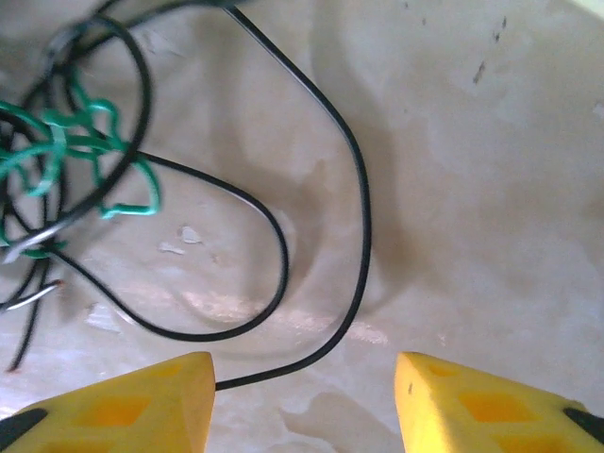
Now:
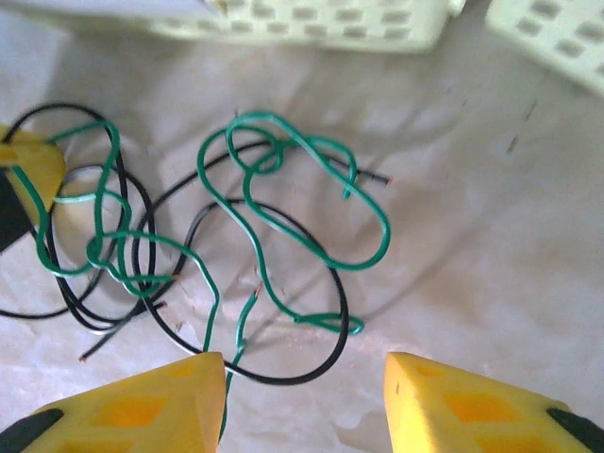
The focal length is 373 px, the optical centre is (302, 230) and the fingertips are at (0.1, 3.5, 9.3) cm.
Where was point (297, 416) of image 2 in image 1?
[238, 404]
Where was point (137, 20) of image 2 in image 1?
out of view
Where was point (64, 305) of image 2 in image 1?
out of view
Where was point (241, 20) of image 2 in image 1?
out of view
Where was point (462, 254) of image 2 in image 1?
[423, 206]
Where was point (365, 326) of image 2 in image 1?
[313, 296]
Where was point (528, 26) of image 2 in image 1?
out of view
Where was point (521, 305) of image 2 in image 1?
[489, 263]
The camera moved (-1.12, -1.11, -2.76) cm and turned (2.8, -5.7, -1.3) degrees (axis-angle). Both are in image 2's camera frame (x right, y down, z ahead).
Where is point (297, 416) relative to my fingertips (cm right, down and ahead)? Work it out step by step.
Match in image 1: (238, 404)
Lens distortion: small
Without the rotation = (238, 404) rotated by (-2.8, 5.7, 1.3) degrees = (270, 423)
Parallax in x = 270 - 297 = -27 px
Pixels from centre = 270 - 302 = -32 px
Depth = (focal length * move right - pixels from centre * move ahead) / parallax = (373 * (-1.12) - (-32) * (-2.76)) / (-27) = (-417.76 - 88.32) / (-27) = -506.08 / (-27) = 18.7 cm
Right of the camera = (x - centre x) * depth / focal length = (297 - 302) * 18.7 / 373 = -0.3 cm
Down from the camera = (y - centre y) * depth / focal length = (416 - 230) * 18.7 / 373 = 9.3 cm
Offset = (right, down, depth) - fingertips = (-0.3, 9.3, 18.7) - (0.1, 3.5, 9.3) = (-0.4, 5.8, 9.4) cm
Would closing now pinch that exact spot? no
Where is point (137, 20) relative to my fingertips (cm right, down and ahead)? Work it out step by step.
Match in image 1: out of view, so can't triangulate
Depth by eye ≈ 15.4 cm
Right of the camera ≈ -6.9 cm
Down from the camera ≈ -8.8 cm
Offset = (right, down, depth) - fingertips = (-6.9, -8.8, 15.4) - (0.1, 3.5, 9.3) = (-7.0, -12.3, 6.1) cm
Would closing now pinch that exact spot? no
